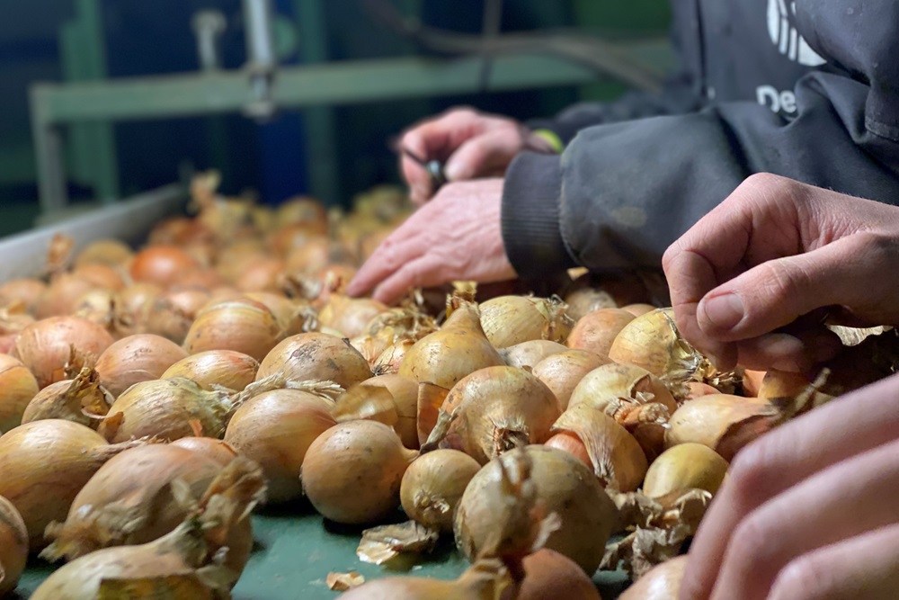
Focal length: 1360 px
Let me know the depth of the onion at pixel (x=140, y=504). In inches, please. ~22.8 in
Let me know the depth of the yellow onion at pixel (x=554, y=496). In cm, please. ~56.2 cm
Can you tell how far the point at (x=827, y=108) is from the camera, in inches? ~31.7 in
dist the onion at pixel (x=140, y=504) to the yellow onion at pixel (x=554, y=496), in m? ~0.176 m
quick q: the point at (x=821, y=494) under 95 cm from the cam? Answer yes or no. Yes
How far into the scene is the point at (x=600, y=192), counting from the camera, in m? ~0.847 m
